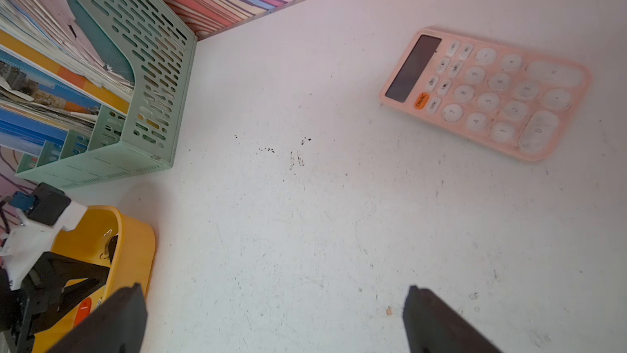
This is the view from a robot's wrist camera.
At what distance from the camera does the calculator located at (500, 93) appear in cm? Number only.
24
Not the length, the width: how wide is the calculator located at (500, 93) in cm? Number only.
9
